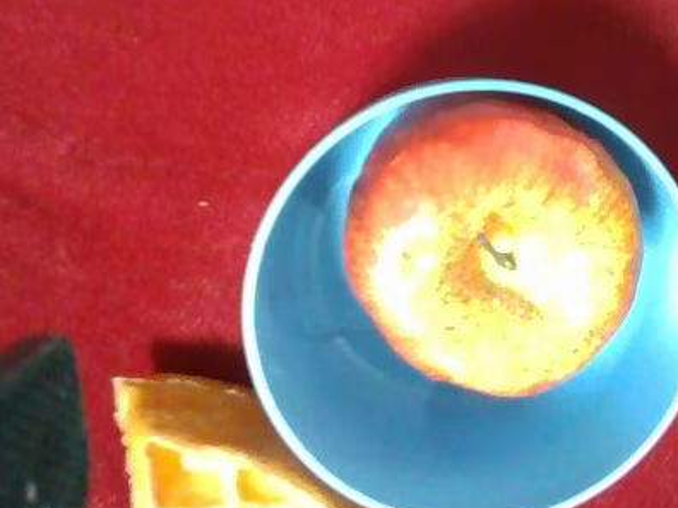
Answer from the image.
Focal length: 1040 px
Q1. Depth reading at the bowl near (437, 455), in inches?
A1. Its depth is about 11.1 inches.

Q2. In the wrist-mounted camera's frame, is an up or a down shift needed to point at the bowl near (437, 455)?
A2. The answer is down.

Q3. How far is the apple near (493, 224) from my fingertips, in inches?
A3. I'd put it at 4.4 inches.

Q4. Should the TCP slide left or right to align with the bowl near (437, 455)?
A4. For the bowl near (437, 455), it's left.

